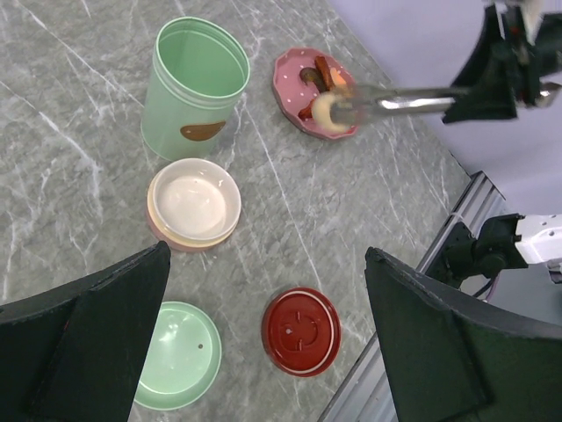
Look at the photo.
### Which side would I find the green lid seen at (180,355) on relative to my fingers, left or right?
Looks like left.

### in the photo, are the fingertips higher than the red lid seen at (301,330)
Yes.

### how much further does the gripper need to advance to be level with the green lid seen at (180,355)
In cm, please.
It's 4 centimeters.

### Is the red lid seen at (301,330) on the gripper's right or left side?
Going by the photo, right.

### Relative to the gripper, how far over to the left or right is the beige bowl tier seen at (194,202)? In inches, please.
4 inches left, more or less.

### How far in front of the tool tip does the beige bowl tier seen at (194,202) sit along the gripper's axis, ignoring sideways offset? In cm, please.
It's 22 centimeters.

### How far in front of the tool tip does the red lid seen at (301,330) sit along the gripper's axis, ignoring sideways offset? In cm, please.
Around 10 centimeters to go.

